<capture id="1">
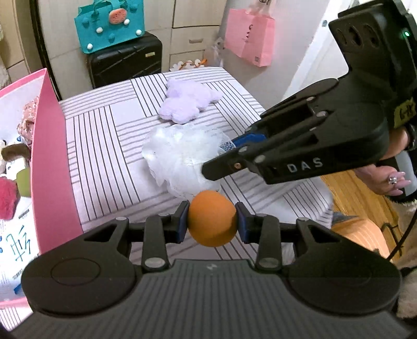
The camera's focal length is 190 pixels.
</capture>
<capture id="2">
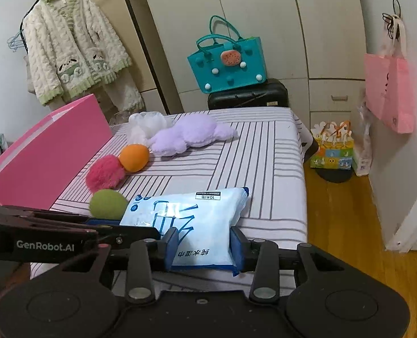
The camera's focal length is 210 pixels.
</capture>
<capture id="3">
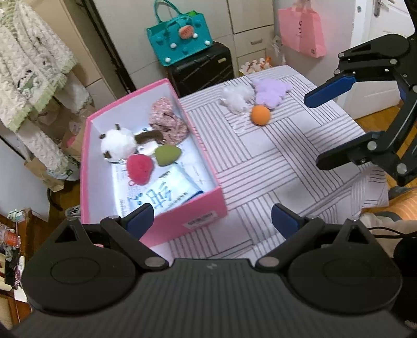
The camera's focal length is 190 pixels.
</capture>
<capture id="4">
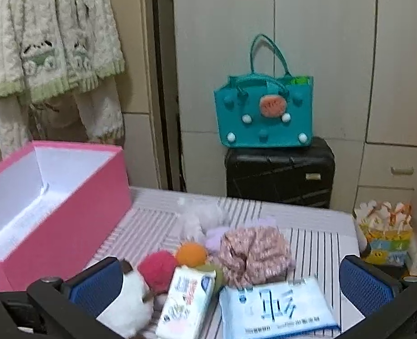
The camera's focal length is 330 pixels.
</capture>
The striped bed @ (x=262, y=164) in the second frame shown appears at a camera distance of 24.6 centimeters.
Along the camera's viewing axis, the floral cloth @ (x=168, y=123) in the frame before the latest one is 37.9 centimeters out.
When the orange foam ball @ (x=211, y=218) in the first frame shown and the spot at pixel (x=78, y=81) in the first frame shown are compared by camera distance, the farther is the spot at pixel (x=78, y=81) in the first frame shown.
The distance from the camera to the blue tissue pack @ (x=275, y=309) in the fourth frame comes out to 34.4 centimeters.
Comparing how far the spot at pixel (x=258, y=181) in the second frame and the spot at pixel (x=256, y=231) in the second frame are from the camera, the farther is the spot at pixel (x=258, y=181) in the second frame.
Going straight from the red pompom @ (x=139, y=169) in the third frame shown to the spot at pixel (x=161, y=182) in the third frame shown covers 5.2 centimeters.
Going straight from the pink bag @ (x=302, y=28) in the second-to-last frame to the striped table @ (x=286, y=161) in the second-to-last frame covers 93.2 centimeters.
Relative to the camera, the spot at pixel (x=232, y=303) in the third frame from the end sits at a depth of 5.1 centimeters.
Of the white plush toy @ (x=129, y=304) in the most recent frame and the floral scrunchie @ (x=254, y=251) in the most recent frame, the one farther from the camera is the floral scrunchie.
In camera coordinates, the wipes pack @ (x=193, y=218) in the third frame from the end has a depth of 15.6 centimeters.
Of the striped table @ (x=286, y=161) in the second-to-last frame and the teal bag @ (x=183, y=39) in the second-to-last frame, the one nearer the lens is the striped table.
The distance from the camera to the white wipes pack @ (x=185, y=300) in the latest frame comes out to 33.3 centimeters.
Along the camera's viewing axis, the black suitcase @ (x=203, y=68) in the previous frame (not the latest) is 93.3 centimeters out.
